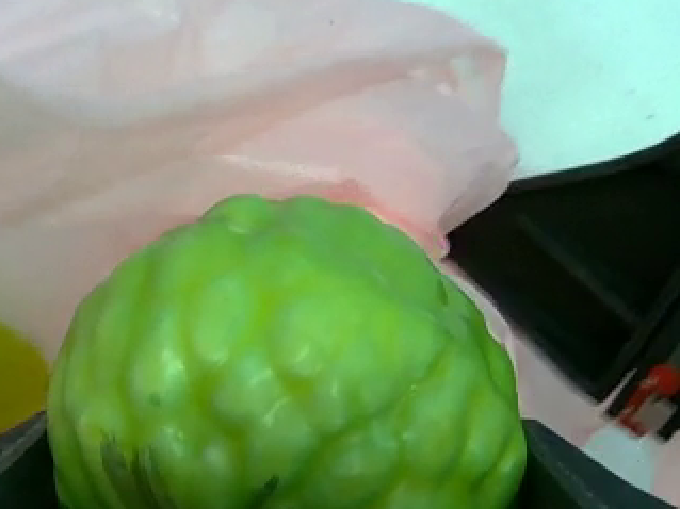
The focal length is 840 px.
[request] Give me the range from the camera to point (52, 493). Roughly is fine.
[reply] 126 mm
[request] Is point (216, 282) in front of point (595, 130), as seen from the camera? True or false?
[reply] true
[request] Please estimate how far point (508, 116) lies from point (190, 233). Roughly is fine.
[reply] 354 mm
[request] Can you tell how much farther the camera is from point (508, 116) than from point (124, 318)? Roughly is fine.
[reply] 339 mm
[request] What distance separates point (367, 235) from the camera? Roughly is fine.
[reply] 131 mm
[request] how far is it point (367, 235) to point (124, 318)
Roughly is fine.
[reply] 40 mm
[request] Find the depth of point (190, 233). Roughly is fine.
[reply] 125 mm
